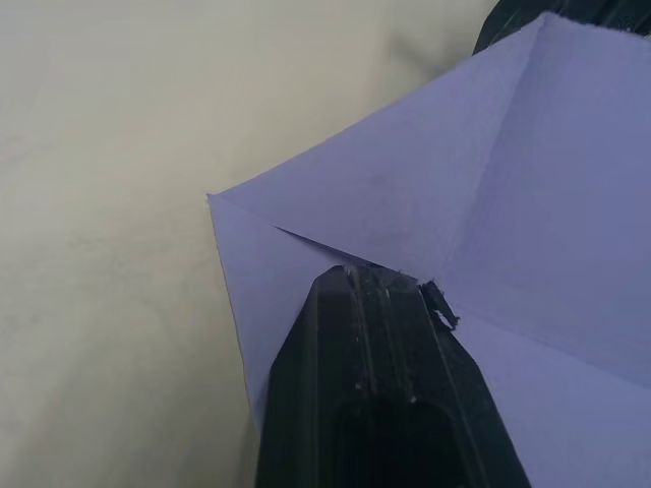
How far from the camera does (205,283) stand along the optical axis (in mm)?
96

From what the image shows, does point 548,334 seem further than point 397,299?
Yes

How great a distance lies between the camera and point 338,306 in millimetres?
68

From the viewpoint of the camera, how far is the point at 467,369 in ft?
0.210

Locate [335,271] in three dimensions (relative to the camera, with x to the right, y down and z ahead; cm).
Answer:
(0.2, 0.6, 8.1)

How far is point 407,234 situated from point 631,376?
0.067m

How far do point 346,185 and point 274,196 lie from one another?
18 mm

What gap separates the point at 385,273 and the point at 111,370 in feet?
0.200

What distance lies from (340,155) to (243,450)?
0.072 metres

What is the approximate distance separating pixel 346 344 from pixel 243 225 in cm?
4.8

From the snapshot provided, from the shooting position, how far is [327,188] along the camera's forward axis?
101mm

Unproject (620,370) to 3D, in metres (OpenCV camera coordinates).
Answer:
(0.075, 0.032, 0.100)

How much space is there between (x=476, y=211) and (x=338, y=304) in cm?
4.9

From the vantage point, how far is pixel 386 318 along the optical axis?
0.217ft

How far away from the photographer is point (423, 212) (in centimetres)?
9.8

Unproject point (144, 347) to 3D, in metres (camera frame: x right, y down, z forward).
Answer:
(-0.040, 0.023, 0.087)

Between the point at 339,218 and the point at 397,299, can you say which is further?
the point at 339,218

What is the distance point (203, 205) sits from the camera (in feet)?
0.361

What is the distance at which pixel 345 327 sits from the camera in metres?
0.064

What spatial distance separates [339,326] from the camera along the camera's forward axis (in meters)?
0.064
